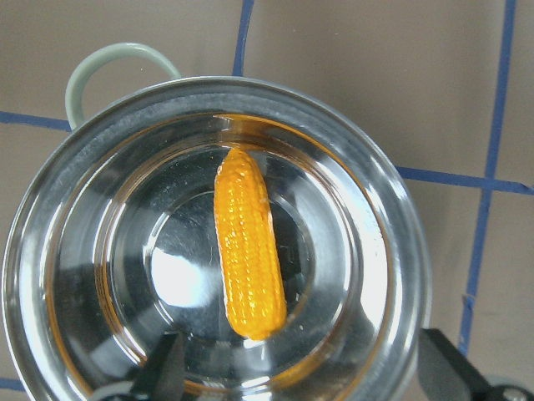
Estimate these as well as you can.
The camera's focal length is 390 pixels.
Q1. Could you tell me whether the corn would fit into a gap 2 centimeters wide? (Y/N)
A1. N

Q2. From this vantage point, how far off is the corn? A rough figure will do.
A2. Around 28 centimeters

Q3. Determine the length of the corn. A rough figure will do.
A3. Around 14 centimeters

